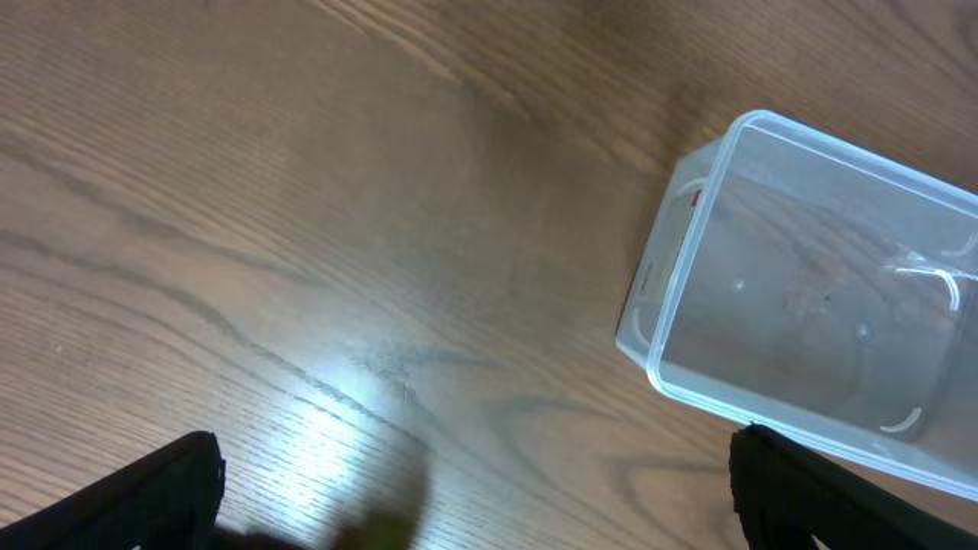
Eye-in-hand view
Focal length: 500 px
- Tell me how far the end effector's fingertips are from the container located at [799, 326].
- About 41.0 cm.
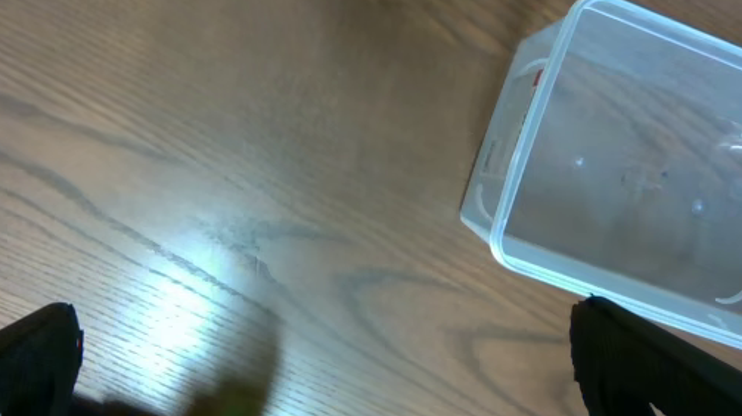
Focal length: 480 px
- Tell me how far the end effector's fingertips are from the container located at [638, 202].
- About 41.0 cm.
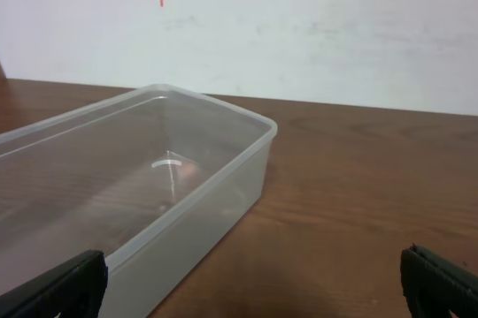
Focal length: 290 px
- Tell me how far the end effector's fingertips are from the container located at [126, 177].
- About 31.7 cm.
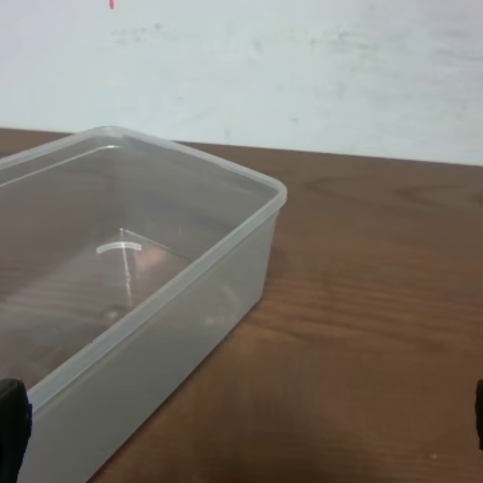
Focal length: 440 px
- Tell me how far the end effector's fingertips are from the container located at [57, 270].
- About 31.7 cm.
